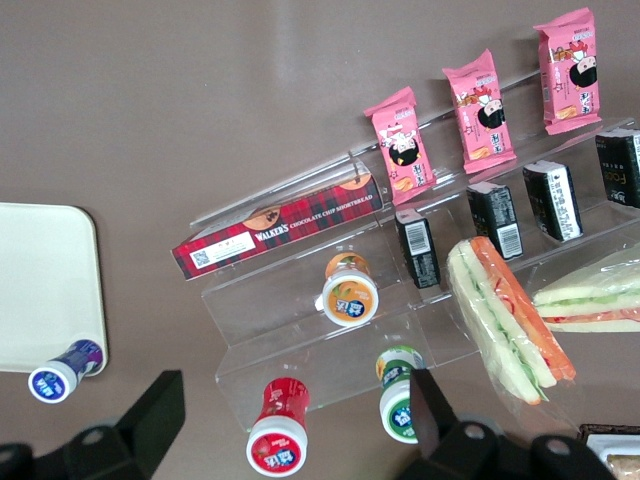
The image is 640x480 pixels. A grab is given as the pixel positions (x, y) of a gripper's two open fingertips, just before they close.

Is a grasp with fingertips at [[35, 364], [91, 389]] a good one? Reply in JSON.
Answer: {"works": true}

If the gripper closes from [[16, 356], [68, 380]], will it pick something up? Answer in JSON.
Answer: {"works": false, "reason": "finger_hits_object"}

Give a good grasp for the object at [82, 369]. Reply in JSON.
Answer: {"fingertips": [[45, 353], [84, 390]]}

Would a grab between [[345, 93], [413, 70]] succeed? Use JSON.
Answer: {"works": false, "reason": "misses"}

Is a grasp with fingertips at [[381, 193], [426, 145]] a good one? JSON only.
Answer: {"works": false, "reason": "blocked"}

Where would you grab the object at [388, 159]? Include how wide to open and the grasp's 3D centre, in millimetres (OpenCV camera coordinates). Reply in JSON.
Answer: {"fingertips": [[364, 138], [422, 122]], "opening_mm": 71, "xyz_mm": [82, -132, 460]}

